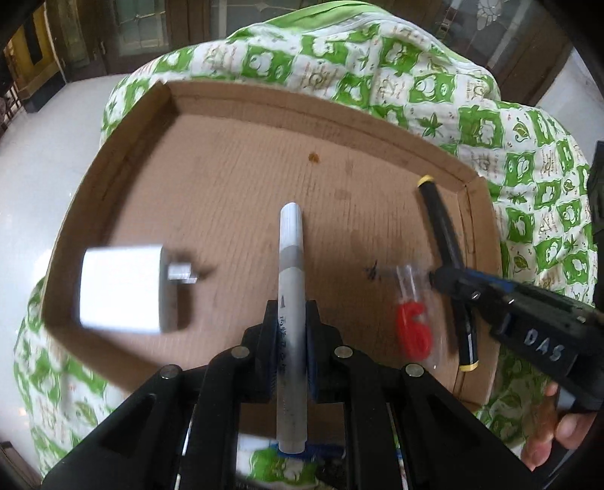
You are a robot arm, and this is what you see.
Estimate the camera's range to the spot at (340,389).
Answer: 6.6 cm
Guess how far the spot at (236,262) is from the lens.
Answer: 13.3 cm
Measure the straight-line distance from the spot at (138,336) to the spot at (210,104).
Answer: 18.0 cm
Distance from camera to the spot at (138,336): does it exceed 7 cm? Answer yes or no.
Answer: yes
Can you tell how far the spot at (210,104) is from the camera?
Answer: 15.9 cm
